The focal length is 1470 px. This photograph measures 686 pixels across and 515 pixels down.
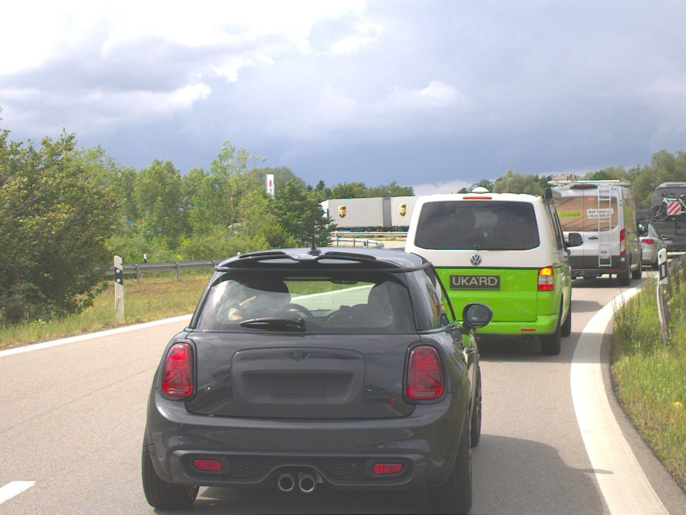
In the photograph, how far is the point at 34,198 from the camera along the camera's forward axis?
107 feet

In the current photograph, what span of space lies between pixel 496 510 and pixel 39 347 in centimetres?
1208

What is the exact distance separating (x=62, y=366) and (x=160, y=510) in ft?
29.9

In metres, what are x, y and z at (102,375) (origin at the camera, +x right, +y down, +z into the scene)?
(-2.53, 1.23, 15.44)

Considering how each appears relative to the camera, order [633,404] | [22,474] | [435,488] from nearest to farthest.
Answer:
1. [435,488]
2. [22,474]
3. [633,404]

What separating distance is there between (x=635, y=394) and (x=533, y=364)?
3.56 meters

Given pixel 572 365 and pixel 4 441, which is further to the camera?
pixel 572 365

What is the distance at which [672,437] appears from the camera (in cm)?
1107

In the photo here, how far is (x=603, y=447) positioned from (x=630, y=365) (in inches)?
232

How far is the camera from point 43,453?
32.8ft

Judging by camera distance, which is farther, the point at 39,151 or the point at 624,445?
the point at 39,151

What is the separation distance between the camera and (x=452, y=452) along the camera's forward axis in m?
7.29

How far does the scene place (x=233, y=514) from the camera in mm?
7767

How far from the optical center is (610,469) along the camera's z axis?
9.39 metres

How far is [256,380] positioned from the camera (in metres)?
7.31

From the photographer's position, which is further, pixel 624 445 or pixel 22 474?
pixel 624 445

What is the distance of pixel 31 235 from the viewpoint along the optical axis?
99.3ft

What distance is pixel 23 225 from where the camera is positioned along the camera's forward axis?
99.6 feet

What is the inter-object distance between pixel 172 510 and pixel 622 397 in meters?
6.81

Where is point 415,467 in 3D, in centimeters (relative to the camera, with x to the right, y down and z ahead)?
(36, 103, 727)

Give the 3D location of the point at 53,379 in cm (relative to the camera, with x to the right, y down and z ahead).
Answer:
(-299, 125, 1521)

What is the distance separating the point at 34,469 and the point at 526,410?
4.70m

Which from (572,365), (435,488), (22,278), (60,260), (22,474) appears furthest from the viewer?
(60,260)
